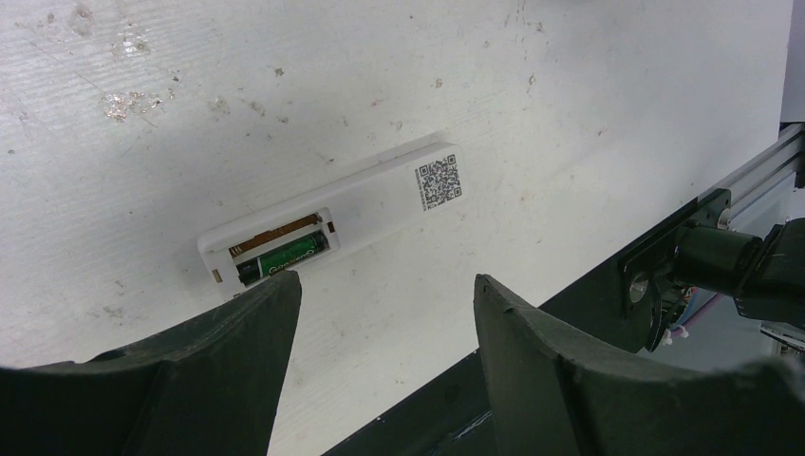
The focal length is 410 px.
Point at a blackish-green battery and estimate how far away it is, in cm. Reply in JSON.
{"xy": [275, 260], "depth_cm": 19.8}
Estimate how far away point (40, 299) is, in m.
0.170
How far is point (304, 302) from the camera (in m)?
0.232
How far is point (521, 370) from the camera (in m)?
0.090
